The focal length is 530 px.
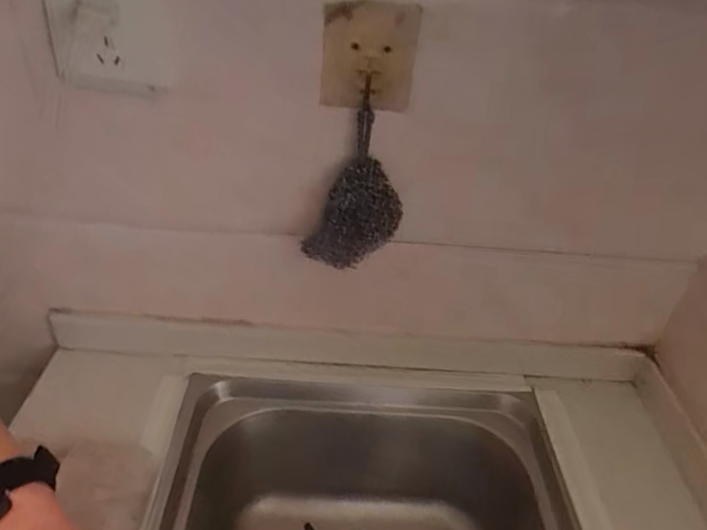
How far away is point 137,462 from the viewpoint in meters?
0.487

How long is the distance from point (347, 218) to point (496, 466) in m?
0.332

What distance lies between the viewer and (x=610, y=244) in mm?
546

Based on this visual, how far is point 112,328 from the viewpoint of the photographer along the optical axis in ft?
1.923

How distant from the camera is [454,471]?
610 mm

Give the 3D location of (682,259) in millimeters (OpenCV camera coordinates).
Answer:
(344, -5, 559)

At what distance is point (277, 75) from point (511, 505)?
511 millimetres

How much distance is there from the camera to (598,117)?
0.394 m

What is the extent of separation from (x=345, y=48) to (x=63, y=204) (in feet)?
1.006

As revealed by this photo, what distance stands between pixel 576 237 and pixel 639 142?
4.63 inches

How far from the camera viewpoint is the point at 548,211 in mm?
514

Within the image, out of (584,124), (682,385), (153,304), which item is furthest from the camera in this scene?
(682,385)

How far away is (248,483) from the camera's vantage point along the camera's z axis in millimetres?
611

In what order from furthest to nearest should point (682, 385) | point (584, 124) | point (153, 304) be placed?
point (682, 385), point (153, 304), point (584, 124)

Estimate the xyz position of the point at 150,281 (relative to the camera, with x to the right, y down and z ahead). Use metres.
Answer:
(-0.211, 0.017, 0.556)

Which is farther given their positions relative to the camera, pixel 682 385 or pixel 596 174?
pixel 682 385

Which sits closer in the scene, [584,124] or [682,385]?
[584,124]

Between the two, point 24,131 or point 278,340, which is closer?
point 24,131

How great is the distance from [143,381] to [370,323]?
0.861 feet

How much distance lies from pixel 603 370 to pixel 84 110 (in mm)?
618

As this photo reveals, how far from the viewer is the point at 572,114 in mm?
385

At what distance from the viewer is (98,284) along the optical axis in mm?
561

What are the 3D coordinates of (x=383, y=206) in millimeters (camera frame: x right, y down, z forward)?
(26, -50, 458)
